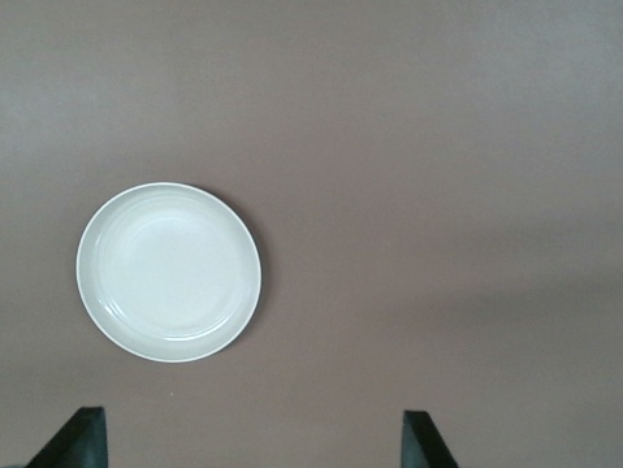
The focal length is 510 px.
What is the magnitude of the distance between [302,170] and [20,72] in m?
0.31

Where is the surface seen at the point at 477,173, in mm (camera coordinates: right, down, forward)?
(176, -64, 540)

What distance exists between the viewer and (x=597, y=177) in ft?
1.78

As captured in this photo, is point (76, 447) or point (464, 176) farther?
point (464, 176)

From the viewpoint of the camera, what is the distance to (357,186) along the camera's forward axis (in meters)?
0.54

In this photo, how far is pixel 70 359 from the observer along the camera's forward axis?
572 millimetres

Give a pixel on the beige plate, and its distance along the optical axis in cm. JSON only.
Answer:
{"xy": [168, 271], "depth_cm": 54.8}

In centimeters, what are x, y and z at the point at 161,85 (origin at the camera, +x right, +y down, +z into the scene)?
(-15.6, -15.5, 51.9)

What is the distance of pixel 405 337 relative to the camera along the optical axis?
0.57 metres

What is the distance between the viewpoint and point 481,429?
0.59m

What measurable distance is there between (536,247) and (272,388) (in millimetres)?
334

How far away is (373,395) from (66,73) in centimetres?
48.8

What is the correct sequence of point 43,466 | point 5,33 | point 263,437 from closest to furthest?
point 43,466, point 5,33, point 263,437

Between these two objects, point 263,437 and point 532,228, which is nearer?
point 532,228

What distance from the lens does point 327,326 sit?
0.57 metres

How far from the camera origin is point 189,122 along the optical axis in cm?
52.6

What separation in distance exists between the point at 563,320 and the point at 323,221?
0.29 m

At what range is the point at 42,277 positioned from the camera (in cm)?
55.4
